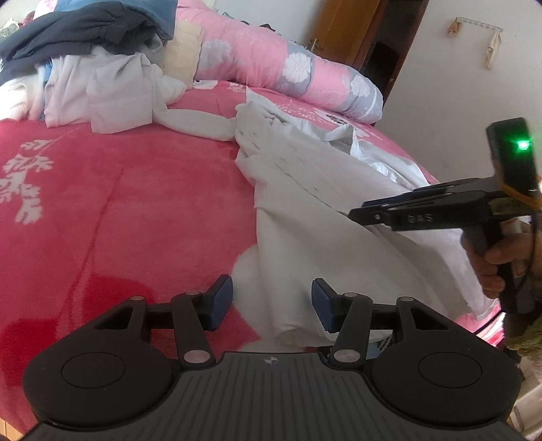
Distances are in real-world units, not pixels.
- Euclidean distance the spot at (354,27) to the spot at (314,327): 3.0 m.
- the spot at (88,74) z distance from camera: 0.2 m.
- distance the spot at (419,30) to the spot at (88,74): 2.5 m.
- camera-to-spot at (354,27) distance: 2.0 m.
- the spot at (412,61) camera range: 1.6 m.
